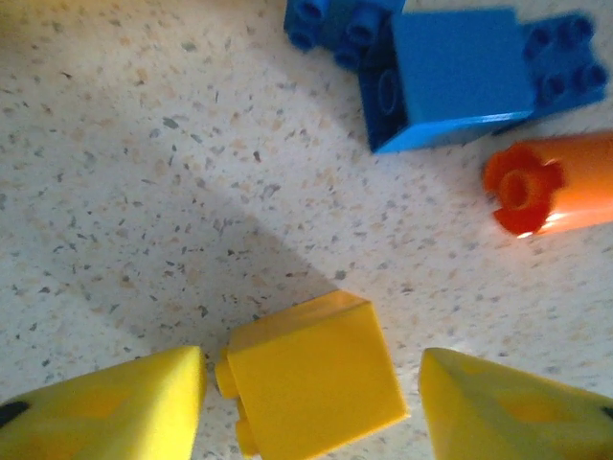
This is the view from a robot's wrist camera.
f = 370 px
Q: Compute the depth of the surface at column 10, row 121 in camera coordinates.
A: 4.4 inches
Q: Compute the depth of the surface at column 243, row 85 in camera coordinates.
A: 4.9 inches
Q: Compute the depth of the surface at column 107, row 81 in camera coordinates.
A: 4.6 inches
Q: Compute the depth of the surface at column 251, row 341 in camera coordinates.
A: 3.8 inches
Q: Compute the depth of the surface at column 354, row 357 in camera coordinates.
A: 3.6 inches
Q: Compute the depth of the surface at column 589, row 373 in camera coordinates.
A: 5.5 inches
